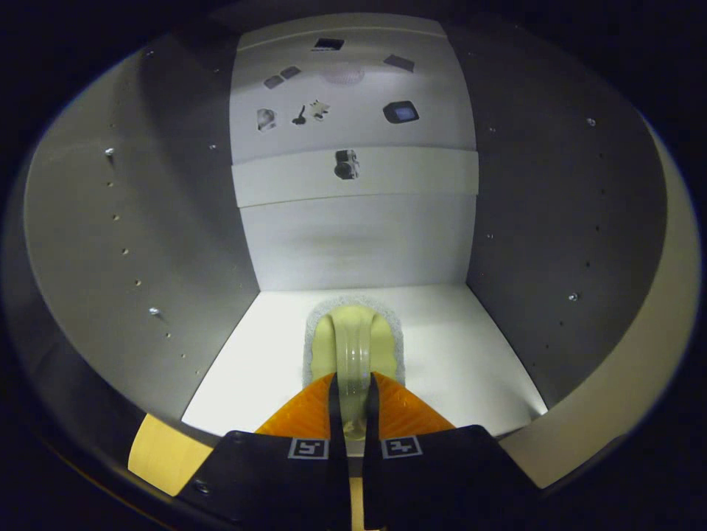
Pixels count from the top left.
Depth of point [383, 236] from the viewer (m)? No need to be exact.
0.35 m, roughly.
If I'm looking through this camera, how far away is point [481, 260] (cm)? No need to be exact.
It's 32 cm away.
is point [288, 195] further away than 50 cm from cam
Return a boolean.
false
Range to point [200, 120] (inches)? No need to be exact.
It's 8 in away.
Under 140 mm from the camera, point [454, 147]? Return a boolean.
false
